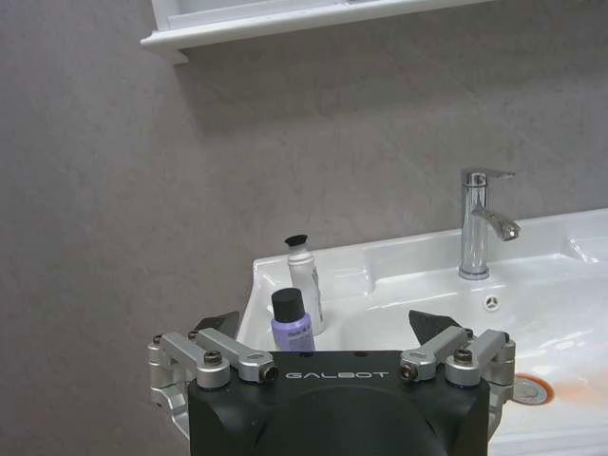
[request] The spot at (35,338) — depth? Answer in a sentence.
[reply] The spot at (35,338) sits 76.9 cm from the camera.
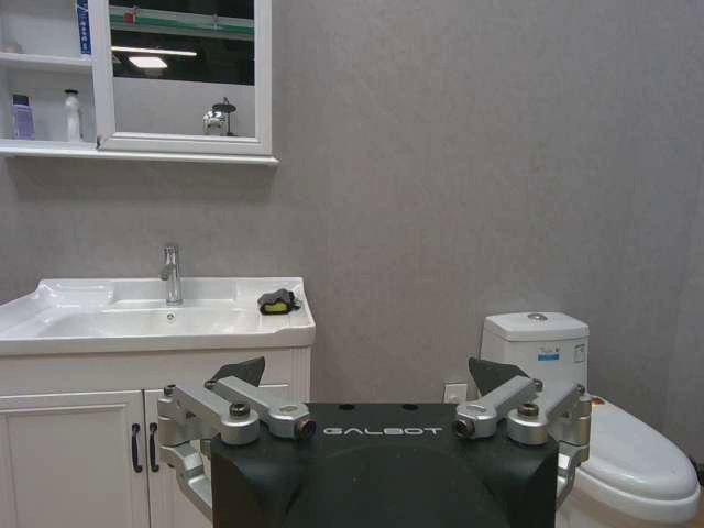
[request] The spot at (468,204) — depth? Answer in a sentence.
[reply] The spot at (468,204) sits 150.6 cm from the camera.
